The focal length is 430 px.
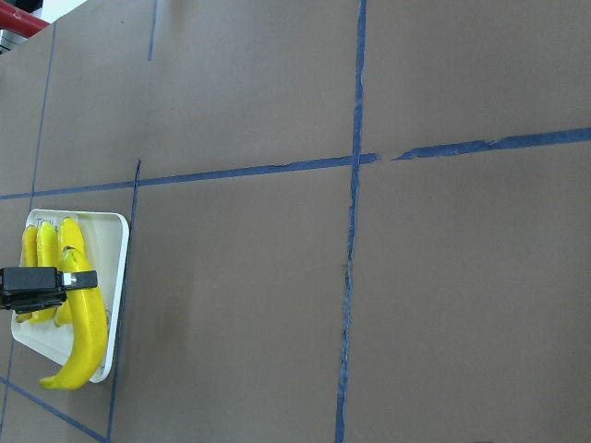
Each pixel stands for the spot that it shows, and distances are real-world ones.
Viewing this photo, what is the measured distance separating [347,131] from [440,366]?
0.803 ft

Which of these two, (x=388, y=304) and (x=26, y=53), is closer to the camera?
(x=388, y=304)

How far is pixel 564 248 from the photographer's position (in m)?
0.319

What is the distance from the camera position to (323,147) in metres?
0.467

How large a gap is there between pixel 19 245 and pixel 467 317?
0.948 meters

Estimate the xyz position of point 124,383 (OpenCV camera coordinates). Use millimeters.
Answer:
(-256, 243, 634)

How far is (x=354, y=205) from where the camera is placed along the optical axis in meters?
0.434

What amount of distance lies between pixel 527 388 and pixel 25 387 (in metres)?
0.891

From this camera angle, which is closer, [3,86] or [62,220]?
[62,220]

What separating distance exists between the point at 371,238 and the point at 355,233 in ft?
0.062

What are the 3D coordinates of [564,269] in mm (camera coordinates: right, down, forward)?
(200, 37, 318)

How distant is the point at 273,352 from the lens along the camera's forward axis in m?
0.472

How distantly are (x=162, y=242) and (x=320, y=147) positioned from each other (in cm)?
29.2

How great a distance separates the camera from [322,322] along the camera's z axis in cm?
43.9

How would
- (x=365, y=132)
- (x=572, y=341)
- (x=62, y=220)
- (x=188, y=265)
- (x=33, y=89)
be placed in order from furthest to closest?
(x=33, y=89) > (x=62, y=220) > (x=188, y=265) > (x=365, y=132) > (x=572, y=341)

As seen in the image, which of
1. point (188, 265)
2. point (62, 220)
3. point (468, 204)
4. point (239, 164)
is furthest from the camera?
point (62, 220)

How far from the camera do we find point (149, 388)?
597 mm

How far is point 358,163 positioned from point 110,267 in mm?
467

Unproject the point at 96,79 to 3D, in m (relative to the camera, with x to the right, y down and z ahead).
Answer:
(-0.380, -0.267, 0.811)

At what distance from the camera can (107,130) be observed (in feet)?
2.499

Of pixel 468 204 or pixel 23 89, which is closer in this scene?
pixel 468 204

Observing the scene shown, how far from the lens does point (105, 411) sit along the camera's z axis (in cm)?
65.5

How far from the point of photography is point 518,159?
1.136ft
